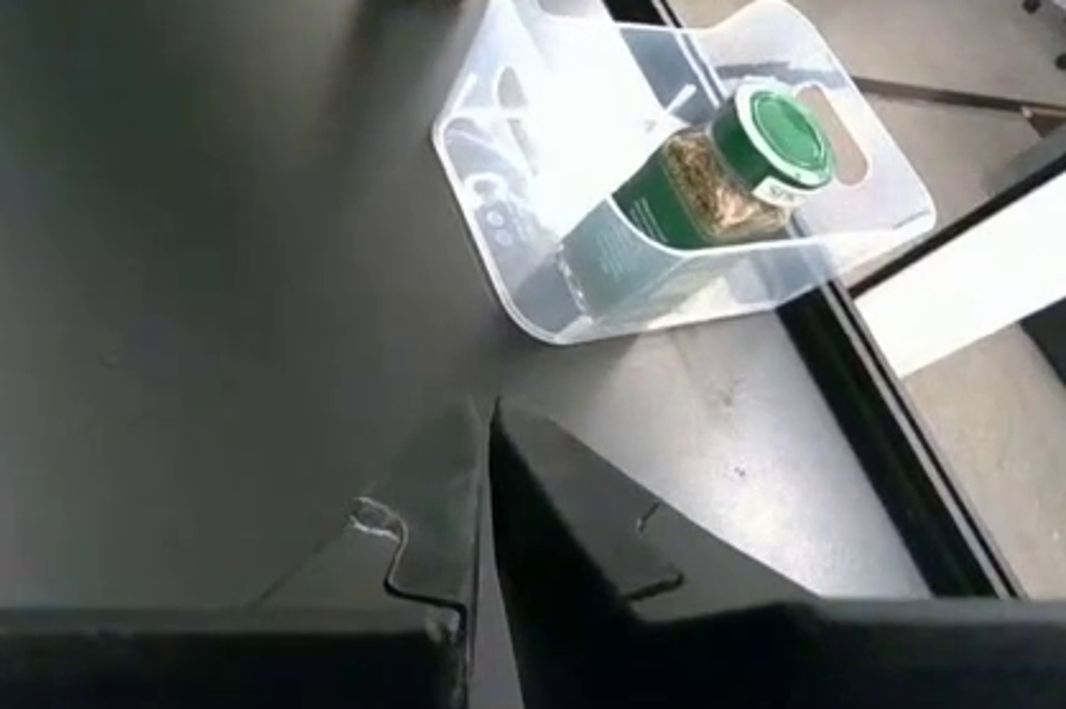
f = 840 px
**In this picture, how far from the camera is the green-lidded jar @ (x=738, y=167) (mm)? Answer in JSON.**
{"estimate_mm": 283}

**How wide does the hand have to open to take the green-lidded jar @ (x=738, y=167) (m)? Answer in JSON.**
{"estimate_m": 0.042}

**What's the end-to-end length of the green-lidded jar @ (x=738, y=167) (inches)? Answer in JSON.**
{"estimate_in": 4.1}

